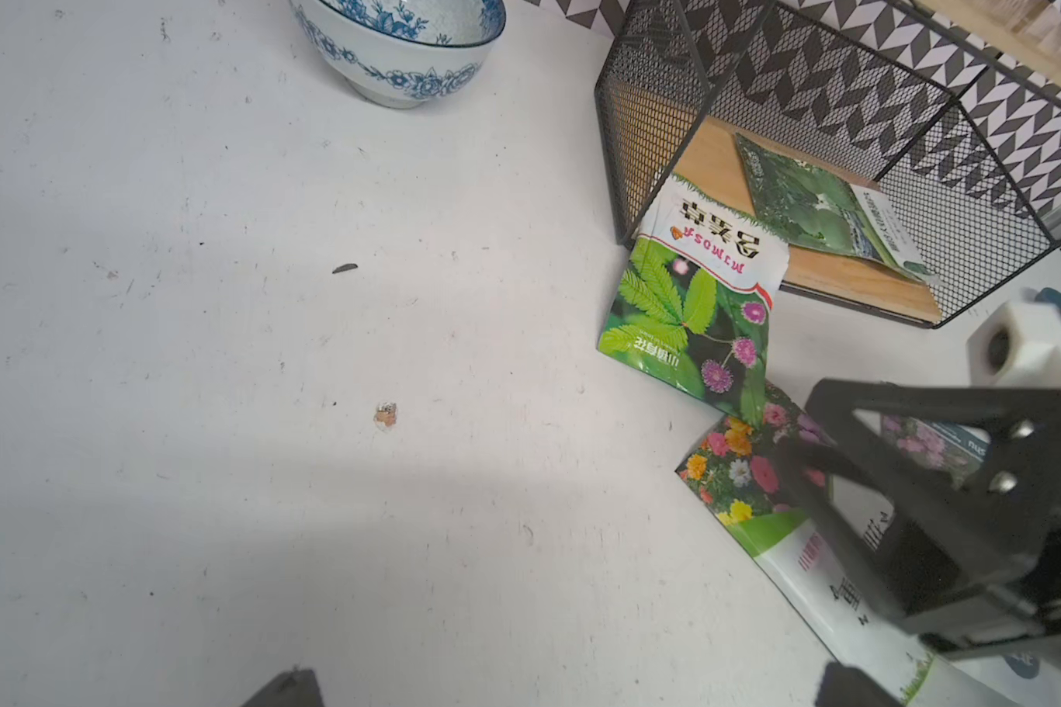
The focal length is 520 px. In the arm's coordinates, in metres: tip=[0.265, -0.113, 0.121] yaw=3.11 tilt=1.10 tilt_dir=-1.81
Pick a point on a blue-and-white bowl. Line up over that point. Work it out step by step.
Blue-and-white bowl: pixel (396, 5)
Spot straight below the gripper: (412, 703)
Offset right in the image ≈ -0.061 m
Offset up in the image ≈ 0.345 m
Image right, in the arm's axes = (cos(yaw), sin(yaw)) = (cos(3.11), sin(3.11)) = (-1.000, 0.032)
Image up, in the arm's axes = (-sin(yaw), cos(yaw)) = (-0.032, -1.000)
Move = offset right × image right + offset up × image up = -0.061 × (-1.000, 0.032) + 0.345 × (-0.032, -1.000) = (0.050, -0.347) m
New position = tip + move = (0.265, -0.113) + (0.050, -0.347) = (0.315, -0.460) m
Distance to move = √(0.050² + (-0.347)²) = 0.351 m
Lined up before the move (within 0.02 m)? 0.351 ≥ 0.02, so no
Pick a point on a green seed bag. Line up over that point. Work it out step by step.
Green seed bag: pixel (696, 296)
Spot straight below the gripper: (412, 703)
Offset right in the image ≈ 0.145 m
Offset up in the image ≈ 0.204 m
Image right, in the arm's axes = (cos(yaw), sin(yaw)) = (cos(3.11), sin(3.11)) = (-1.000, 0.032)
Image up, in the arm's axes = (-sin(yaw), cos(yaw)) = (-0.032, -1.000)
Move = offset right × image right + offset up × image up = 0.145 × (-1.000, 0.032) + 0.204 × (-0.032, -1.000) = (-0.152, -0.199) m
New position = tip + move = (0.265, -0.113) + (-0.152, -0.199) = (0.113, -0.312) m
Distance to move = √((-0.152)² + (-0.199)²) = 0.250 m
Lined up before the move (within 0.02 m)? 0.250 ≥ 0.02, so no
